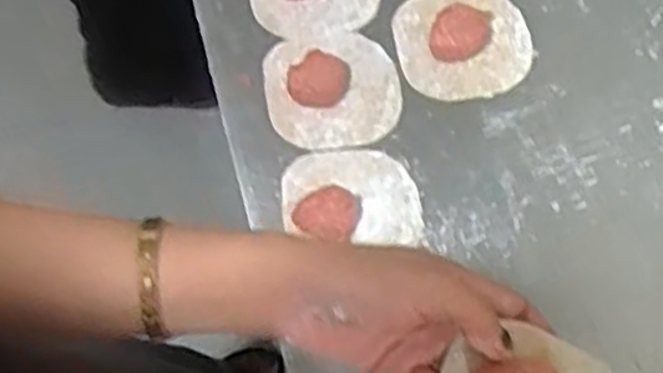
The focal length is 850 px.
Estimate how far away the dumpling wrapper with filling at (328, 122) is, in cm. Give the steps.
Endpoints: (264, 93), (403, 94)
Physical size ≈ 9.0 cm
Apparent size = √((403 - 264)² + (94 - 93)²) = 139 px
Distance = focal length × physical size / apparent size = 850 × 9.0 / 139 = 55.0 cm
